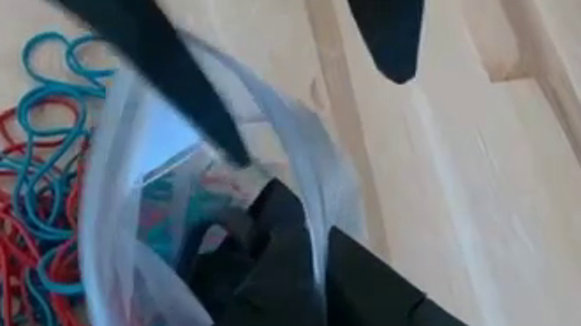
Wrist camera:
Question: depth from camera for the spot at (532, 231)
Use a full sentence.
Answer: The camera is separated from the spot at (532, 231) by 0.276 m.

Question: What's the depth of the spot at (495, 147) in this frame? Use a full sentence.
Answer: The camera is separated from the spot at (495, 147) by 0.293 m.

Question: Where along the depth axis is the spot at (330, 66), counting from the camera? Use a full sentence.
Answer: The image puts the spot at (330, 66) at a depth of 0.307 m.

